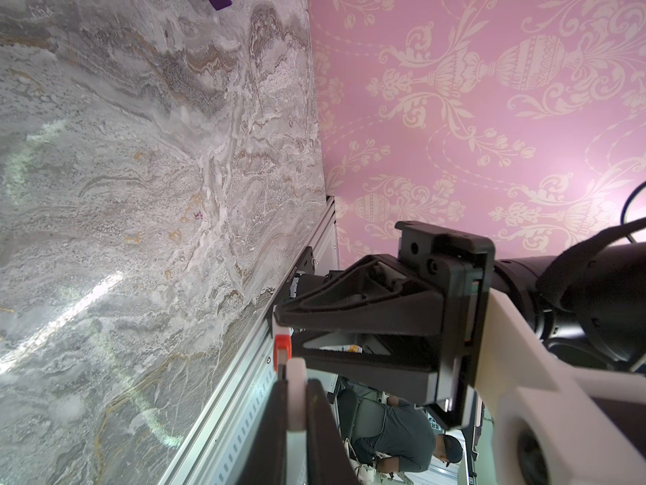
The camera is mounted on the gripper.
Give me the range from the camera to point (202, 300). Round it.

0.29 m.

Identify the one closer to the camera: point (603, 76) or point (531, 232).

Point (603, 76).

Depth to point (509, 392), please. Round it.

0.10 m.

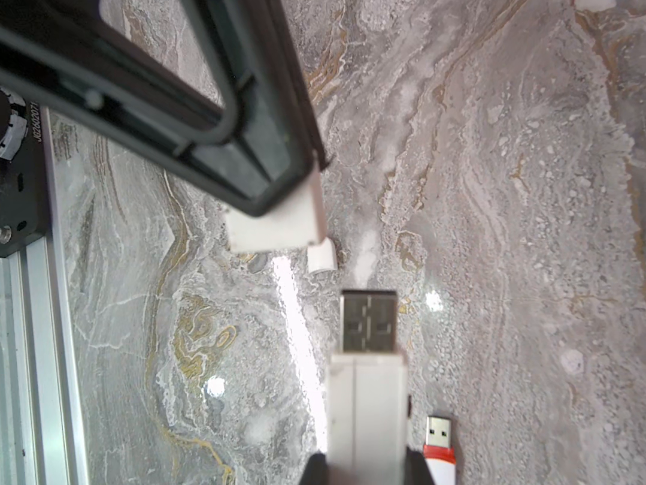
Give me the range from the camera to point (45, 450). Round it.

0.31 m.

Depth to point (561, 415), please. Round it.

0.18 m.

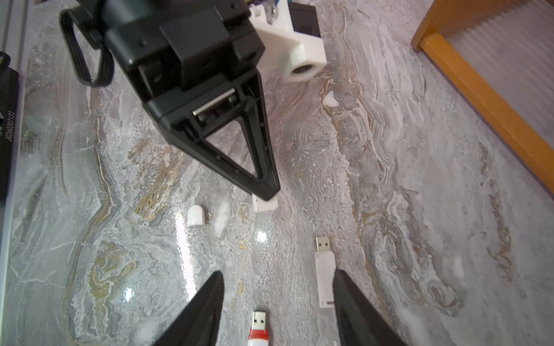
Give me the range from the camera to point (389, 243). Round it.

0.18 m.

Depth to point (157, 121), please. Round it.

0.10 m.

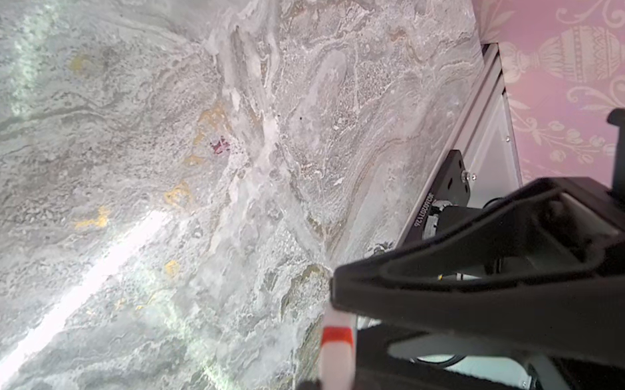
Give me the range from the camera to point (598, 115). Round it.

0.62 m.

Depth to point (2, 40), please. Round it.

0.17 m.

